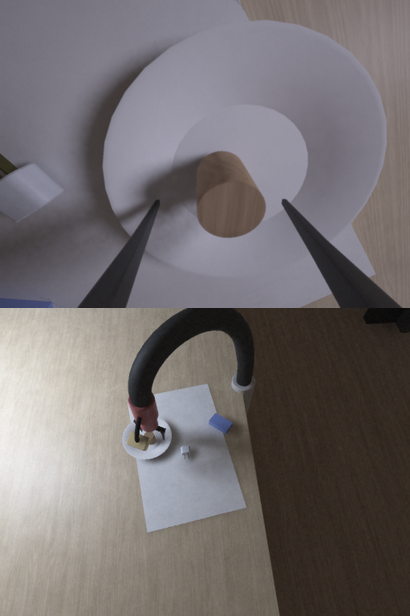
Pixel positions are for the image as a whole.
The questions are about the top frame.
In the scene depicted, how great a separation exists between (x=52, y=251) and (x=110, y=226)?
58 millimetres

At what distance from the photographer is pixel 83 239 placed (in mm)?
138

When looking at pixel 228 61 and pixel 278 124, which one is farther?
pixel 278 124

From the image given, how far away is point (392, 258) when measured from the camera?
17.0 centimetres

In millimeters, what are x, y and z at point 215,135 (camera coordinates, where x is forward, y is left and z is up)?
(107, -7, 11)

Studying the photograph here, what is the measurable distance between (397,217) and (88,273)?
11.00 inches

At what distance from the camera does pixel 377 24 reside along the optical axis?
9.5cm

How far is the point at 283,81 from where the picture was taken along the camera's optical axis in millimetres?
91

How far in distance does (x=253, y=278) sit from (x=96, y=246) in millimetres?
148

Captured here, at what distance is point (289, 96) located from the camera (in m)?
0.096

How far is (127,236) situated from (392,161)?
0.214 meters

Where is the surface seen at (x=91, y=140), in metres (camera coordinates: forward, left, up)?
(0.109, 0.072, 0.009)

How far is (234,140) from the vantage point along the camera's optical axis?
10.9 cm

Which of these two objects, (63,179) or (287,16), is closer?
(287,16)

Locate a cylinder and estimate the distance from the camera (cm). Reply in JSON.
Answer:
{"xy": [227, 196], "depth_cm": 7.8}

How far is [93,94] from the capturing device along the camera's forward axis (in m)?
0.099

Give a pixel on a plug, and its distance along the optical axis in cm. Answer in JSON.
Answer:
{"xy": [24, 190], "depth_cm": 9.9}

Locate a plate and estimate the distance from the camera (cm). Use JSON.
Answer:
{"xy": [259, 117], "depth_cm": 10.4}

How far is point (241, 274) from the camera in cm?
13.5

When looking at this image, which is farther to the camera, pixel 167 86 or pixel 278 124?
pixel 278 124
